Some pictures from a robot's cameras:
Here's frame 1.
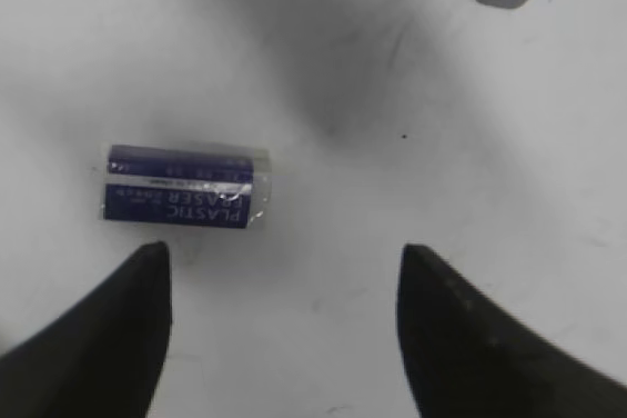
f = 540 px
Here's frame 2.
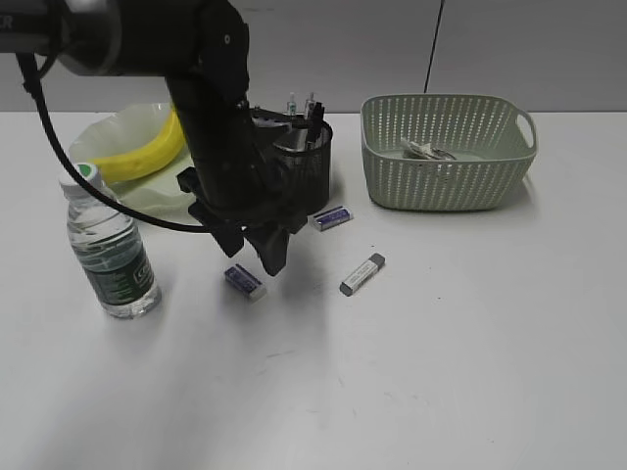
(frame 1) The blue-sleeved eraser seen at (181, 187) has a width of 2.3 cm.
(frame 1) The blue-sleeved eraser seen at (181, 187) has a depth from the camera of 16.2 cm.
